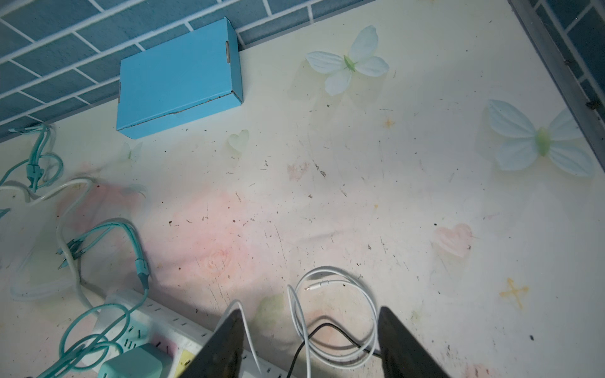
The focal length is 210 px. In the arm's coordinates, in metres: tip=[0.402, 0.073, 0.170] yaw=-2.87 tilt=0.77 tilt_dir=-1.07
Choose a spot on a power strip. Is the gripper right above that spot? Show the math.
Power strip: pixel (158, 326)
Where the gripper would land: (336, 283)
Offset right in the picture ≈ -0.202 m
Offset up in the picture ≈ -0.046 m
Picture right, in the arm's axes = (cos(yaw), sin(yaw)) = (cos(-2.87), sin(-2.87)) = (-0.963, -0.268)
Picture up, in the arm's axes = (-sin(yaw), cos(yaw)) = (0.268, -0.963)
Move = offset right × picture right + offset up × picture up = -0.202 × (-0.963, -0.268) + (-0.046) × (0.268, -0.963) = (0.182, 0.098) m
New position = tip + move = (0.402, 0.073) + (0.182, 0.098) = (0.584, 0.171) m
Length of the move = √(0.182² + 0.098²) = 0.207 m
Lined up (within 0.02 m)? 0.207 ≥ 0.02, so no
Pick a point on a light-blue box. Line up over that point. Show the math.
Light-blue box: pixel (181, 79)
Where the gripper would land: (336, 283)
Offset right in the picture ≈ -0.224 m
Offset up in the picture ≈ 0.271 m
Picture right, in the arm's axes = (cos(yaw), sin(yaw)) = (cos(-2.87), sin(-2.87)) = (-0.963, -0.268)
Picture up, in the arm's axes = (-sin(yaw), cos(yaw)) = (0.268, -0.963)
Move = offset right × picture right + offset up × picture up = -0.224 × (-0.963, -0.268) + 0.271 × (0.268, -0.963) = (0.288, -0.201) m
New position = tip + move = (0.402, 0.073) + (0.288, -0.201) = (0.690, -0.128) m
Length of the move = √(0.288² + (-0.201)²) = 0.351 m
Lined up before the move (within 0.02 m)? 0.351 ≥ 0.02, so no
